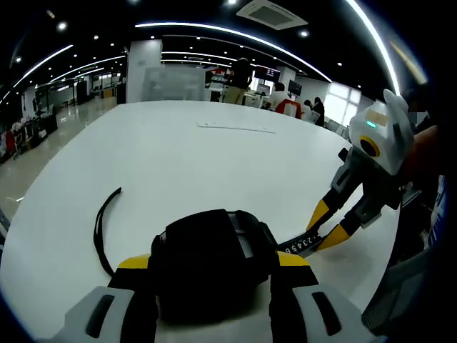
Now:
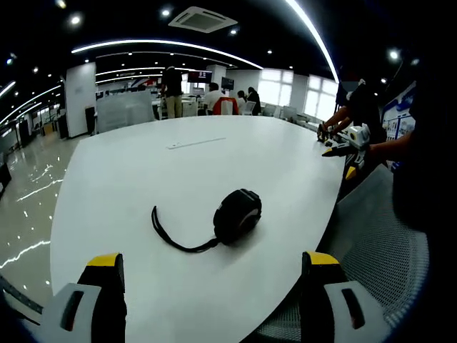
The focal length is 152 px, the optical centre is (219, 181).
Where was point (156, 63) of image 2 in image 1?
[225, 52]
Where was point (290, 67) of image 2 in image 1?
[359, 86]
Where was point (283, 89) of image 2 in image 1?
[349, 108]
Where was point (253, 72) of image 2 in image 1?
[322, 83]
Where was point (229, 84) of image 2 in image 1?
[296, 89]
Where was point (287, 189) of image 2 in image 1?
hidden
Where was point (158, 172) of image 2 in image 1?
[163, 147]
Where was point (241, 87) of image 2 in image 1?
[308, 96]
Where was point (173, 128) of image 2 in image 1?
[216, 109]
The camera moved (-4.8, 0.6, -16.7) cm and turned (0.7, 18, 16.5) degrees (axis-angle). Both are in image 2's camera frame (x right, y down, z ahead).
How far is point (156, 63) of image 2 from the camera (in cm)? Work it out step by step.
Same point in image 1: (225, 52)
Lens distortion: too large to triangulate
Estimated depth: about 462.5 cm
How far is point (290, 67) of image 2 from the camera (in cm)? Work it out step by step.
Same point in image 1: (359, 86)
Lens distortion: too large to triangulate
Estimated depth: about 435.1 cm
